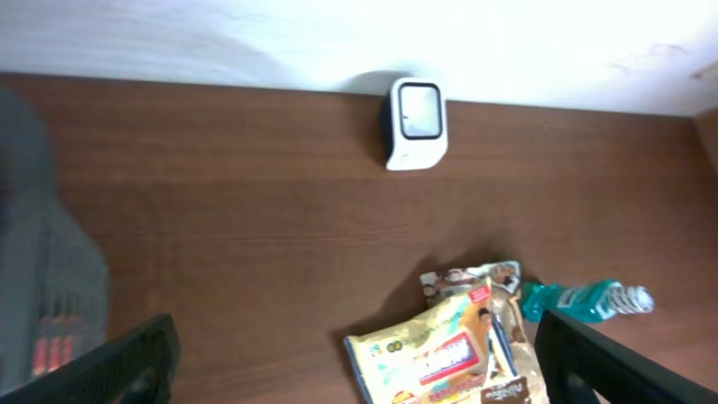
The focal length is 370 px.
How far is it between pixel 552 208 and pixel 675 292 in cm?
30.9

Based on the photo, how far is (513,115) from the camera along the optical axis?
0.71m

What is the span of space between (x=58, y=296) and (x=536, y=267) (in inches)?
26.07

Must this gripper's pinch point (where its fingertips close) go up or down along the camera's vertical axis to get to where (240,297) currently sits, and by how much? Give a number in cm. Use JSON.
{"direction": "down", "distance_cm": 8.8}

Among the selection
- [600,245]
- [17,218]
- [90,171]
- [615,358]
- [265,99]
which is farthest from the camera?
[600,245]

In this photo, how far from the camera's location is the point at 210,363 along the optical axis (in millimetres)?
432

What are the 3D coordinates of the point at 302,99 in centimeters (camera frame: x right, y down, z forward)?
(-9.1, -16.4, 57.9)

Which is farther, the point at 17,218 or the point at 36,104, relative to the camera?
the point at 36,104

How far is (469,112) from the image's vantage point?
0.68 meters

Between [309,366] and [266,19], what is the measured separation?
437 millimetres

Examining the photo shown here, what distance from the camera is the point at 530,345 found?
52.5 cm

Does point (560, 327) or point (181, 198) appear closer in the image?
point (560, 327)

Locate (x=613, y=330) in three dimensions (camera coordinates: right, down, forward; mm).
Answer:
(440, 223, 627)

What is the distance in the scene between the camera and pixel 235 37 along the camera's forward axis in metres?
0.47

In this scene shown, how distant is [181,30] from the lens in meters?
0.44

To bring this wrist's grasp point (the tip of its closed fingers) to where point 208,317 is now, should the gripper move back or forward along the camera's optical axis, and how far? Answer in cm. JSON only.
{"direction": "forward", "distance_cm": 35.1}

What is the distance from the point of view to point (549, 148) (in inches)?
28.18

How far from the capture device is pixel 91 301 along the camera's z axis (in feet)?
1.28

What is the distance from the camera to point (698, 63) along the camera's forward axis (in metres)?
0.66

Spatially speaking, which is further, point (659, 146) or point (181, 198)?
point (659, 146)

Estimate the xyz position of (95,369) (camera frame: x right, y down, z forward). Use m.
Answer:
(-0.049, 0.031, 0.067)

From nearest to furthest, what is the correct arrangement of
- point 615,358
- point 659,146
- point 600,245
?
1. point 615,358
2. point 600,245
3. point 659,146

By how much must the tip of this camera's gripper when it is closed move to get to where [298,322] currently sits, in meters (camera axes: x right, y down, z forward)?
(-0.079, 0.123, 0.381)

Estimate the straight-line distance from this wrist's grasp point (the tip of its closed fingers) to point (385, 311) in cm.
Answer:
43.9

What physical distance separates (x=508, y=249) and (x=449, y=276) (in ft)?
0.45

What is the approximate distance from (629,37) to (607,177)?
0.29 meters

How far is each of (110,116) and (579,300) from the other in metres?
0.68
